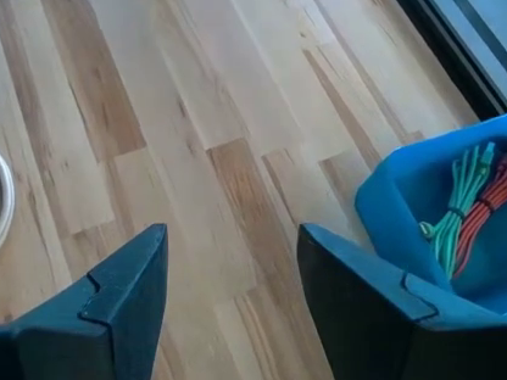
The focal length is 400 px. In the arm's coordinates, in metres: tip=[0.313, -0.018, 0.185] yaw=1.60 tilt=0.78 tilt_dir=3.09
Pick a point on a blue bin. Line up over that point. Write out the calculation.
Blue bin: at (388, 214)
Going straight down, the gripper lands at: (192, 305)
Gap right in the image ≈ 0.141 m
Gap up in the image ≈ 0.061 m
Image right, in the arm's axes = (cos(yaw), sin(yaw)) = (cos(1.60), sin(1.60)) = (-0.029, 1.000)
Image up, in the arm's axes = (-sin(yaw), cos(yaw)) = (-1.000, -0.029)
Move = gap right * image right + gap up * image up = 0.141 * (-0.029, 1.000) + 0.061 * (-1.000, -0.029) = (-0.065, 0.139) m
New position = tip + move = (0.313, -0.018) + (-0.065, 0.139) = (0.248, 0.121) m
Length of the move = sqrt((-0.065)^2 + 0.139^2) = 0.153 m
Lined up before the move (within 0.02 m)? 0.153 >= 0.02, so no
